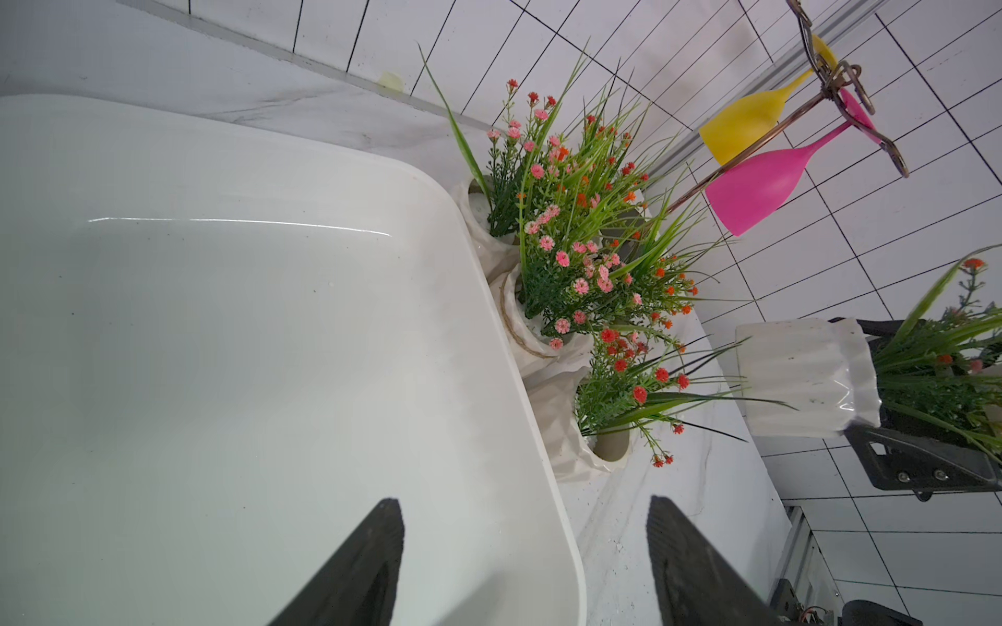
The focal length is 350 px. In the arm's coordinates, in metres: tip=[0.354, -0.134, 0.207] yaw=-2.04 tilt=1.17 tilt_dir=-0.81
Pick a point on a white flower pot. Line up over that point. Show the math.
White flower pot: at (805, 363)
Spot straight below the gripper: (333, 537)
Offset right in the picture ~ 0.247 m
Offset up in the picture ~ 0.103 m
Picture right, in the arm's axes = (cos(yaw), sin(yaw)) = (cos(-2.04), sin(-2.04)) = (-0.452, -0.892)
Picture up, in the arm's axes = (-sin(yaw), cos(yaw)) = (0.892, -0.452)
Move = offset right * picture right + offset up * picture up = 0.247 * (-0.452, -0.892) + 0.103 * (0.892, -0.452) = (-0.020, -0.267) m
New position = tip + move = (0.354, -0.134) + (-0.020, -0.267) = (0.334, -0.401) m
Length of the move = sqrt((-0.020)**2 + (-0.267)**2) = 0.268 m
Lined up before the move (within 0.02 m)? 0.268 >= 0.02, so no
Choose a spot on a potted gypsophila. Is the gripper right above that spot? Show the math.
Potted gypsophila: at (642, 383)
Spot straight below the gripper: (333, 537)
Offset right in the picture ~ 0.148 m
Offset up in the picture ~ 0.087 m
Picture right, in the arm's axes = (cos(yaw), sin(yaw)) = (cos(-2.04), sin(-2.04)) = (-0.452, -0.892)
Picture up, in the arm's axes = (-sin(yaw), cos(yaw)) = (0.892, -0.452)
Move = offset right * picture right + offset up * picture up = 0.148 * (-0.452, -0.892) + 0.087 * (0.892, -0.452) = (0.011, -0.171) m
New position = tip + move = (0.354, -0.134) + (0.011, -0.171) = (0.365, -0.305) m
Length of the move = sqrt(0.011**2 + (-0.171)**2) = 0.171 m
Lined up (within 0.02 m)? 0.171 >= 0.02, so no
